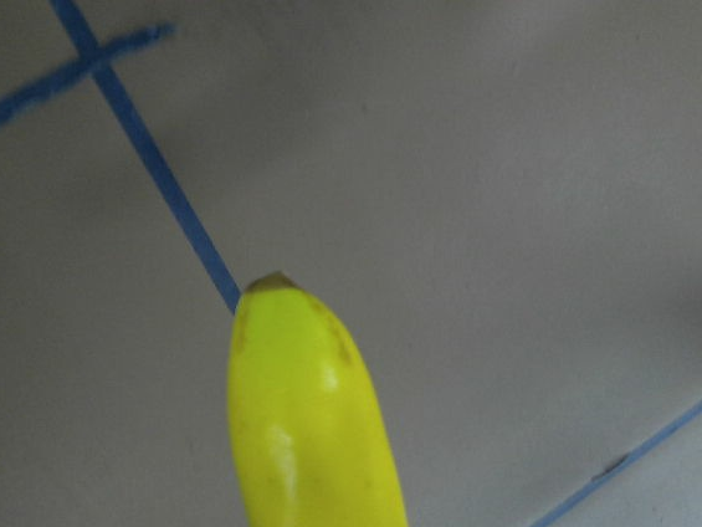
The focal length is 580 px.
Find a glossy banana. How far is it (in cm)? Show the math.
Position in the image: (311, 448)
Edges: (235, 460), (383, 427)
Apparent size = sqrt((383 - 235)**2 + (460 - 427)**2) = 152 px
Physical size ~ 4.3 cm
Distance = focal length * physical size / apparent size = 580 * 4.3 / 152 = 16.4 cm
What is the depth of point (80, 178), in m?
0.277
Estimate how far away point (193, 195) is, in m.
0.295
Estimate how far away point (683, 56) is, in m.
0.357
